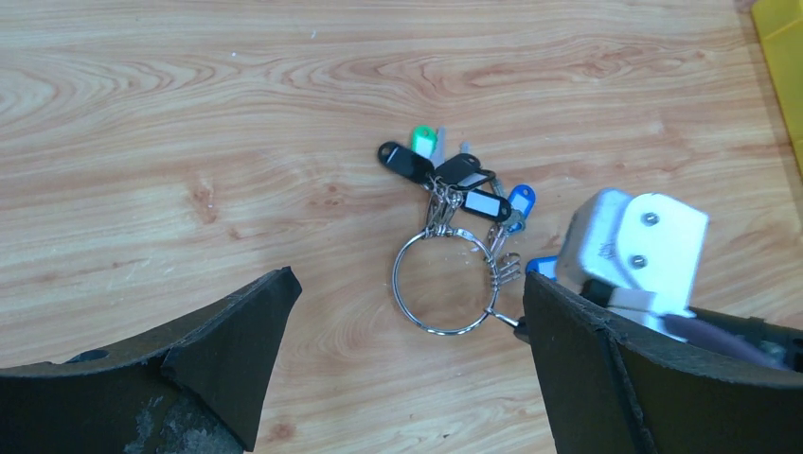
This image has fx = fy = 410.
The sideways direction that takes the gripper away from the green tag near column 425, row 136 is left.
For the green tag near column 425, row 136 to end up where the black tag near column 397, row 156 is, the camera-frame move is 2 cm left, 2 cm down and 1 cm back.
